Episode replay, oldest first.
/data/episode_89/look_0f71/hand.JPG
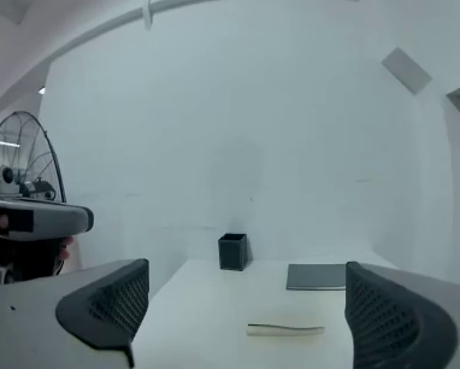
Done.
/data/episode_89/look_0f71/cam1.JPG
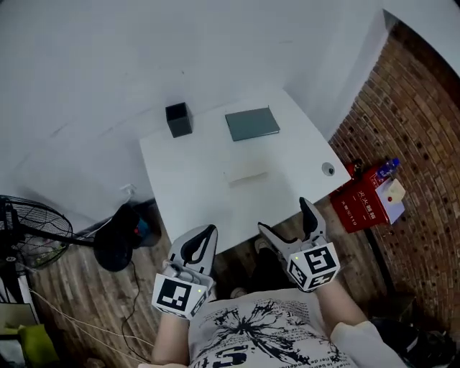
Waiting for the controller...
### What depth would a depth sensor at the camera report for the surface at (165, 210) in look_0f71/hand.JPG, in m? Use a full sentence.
Measured from the camera, the surface at (165, 210) in look_0f71/hand.JPG is 0.835 m away.

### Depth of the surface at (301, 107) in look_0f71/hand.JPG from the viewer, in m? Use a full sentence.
Relative to the camera, the surface at (301, 107) in look_0f71/hand.JPG sits at a depth of 0.729 m.

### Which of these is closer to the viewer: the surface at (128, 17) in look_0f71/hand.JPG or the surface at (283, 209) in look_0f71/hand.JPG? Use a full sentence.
Between the surface at (128, 17) in look_0f71/hand.JPG and the surface at (283, 209) in look_0f71/hand.JPG, the one that comes first in depth is the surface at (283, 209) in look_0f71/hand.JPG.

